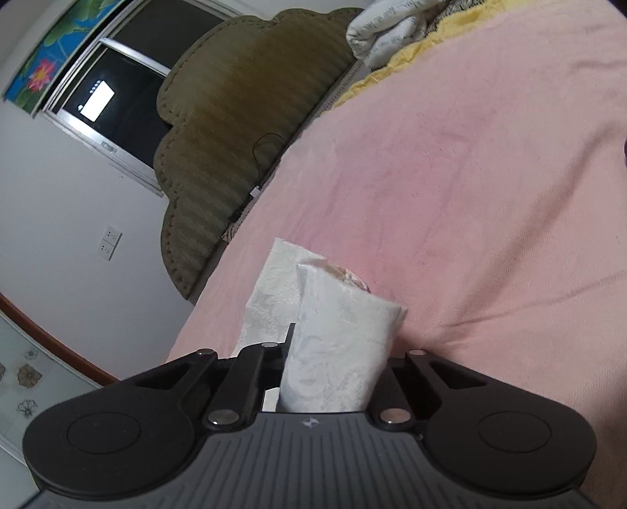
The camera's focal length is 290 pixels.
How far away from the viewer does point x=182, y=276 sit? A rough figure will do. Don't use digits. Four feet.
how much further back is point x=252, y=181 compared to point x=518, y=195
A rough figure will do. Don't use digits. Four feet.
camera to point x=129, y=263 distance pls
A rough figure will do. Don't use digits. Four feet.
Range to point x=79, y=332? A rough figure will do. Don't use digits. Four feet.
